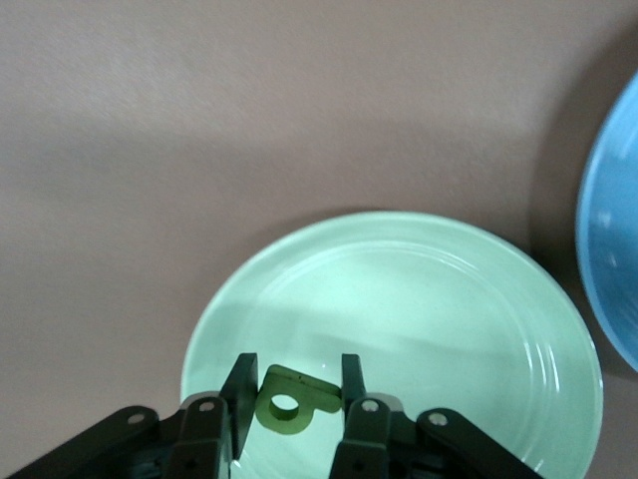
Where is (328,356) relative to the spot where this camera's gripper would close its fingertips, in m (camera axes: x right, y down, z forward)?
(0.014, -0.003, 0.038)

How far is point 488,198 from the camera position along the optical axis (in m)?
0.187

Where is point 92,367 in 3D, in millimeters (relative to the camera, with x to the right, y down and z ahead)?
(-131, 70, 218)

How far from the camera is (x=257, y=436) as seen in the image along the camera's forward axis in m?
0.211

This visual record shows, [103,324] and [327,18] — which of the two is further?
[103,324]

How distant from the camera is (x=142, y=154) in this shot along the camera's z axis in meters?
0.192

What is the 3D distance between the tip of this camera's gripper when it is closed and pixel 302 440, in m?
0.069

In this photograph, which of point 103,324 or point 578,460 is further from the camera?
point 103,324

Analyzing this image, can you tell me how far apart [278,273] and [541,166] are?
0.444ft

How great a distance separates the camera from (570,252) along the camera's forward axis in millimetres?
190

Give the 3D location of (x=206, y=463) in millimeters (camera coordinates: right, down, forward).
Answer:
(-26, 49, 85)

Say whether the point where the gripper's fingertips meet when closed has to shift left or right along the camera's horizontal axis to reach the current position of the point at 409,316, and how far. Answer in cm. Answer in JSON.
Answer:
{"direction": "right", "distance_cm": 5.4}

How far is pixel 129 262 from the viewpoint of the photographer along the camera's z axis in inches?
8.02

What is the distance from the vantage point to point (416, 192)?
188 millimetres

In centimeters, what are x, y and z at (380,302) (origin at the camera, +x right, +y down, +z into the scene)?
(2.9, 3.0, 19.4)

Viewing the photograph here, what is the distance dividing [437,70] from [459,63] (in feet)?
0.034

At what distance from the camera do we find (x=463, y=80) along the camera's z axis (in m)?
0.177

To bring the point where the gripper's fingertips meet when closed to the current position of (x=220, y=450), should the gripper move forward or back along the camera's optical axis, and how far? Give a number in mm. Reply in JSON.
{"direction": "back", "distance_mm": 74}

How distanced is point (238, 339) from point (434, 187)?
123 mm

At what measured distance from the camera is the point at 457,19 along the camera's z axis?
0.564ft

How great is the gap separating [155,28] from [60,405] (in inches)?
8.44

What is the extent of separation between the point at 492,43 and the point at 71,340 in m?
0.265

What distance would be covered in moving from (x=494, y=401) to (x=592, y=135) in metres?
0.140

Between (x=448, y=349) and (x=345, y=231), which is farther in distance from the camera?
(x=448, y=349)

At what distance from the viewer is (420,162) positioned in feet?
0.607
